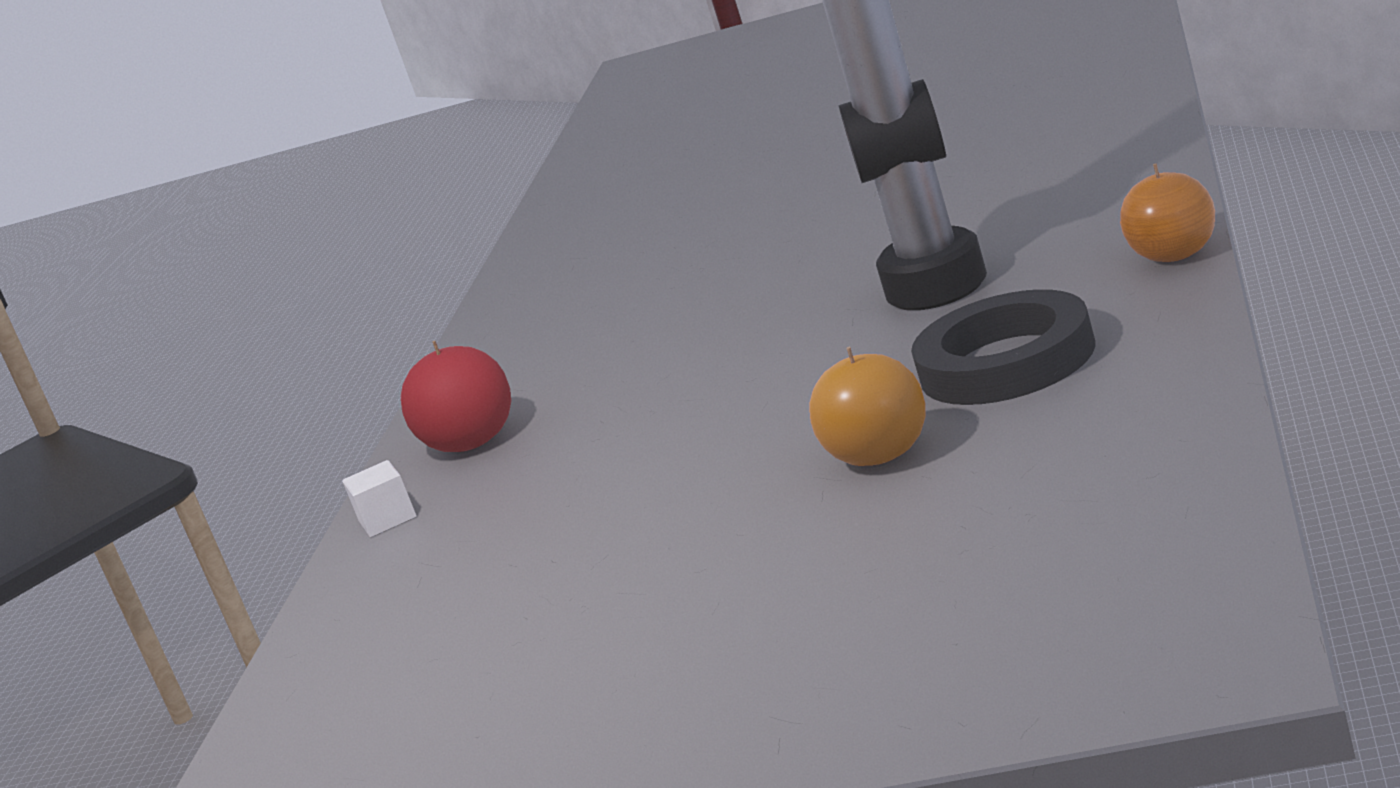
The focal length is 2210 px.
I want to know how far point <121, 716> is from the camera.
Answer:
Looks like 10.3ft.
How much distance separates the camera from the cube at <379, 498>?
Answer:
Roughly 4.9ft from the viewpoint.
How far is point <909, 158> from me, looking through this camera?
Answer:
It's roughly 5.0ft from the lens.
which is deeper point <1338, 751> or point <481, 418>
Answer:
point <481, 418>
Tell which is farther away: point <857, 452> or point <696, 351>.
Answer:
Point <696, 351>, by depth.
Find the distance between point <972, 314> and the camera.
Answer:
It's about 4.8ft away.
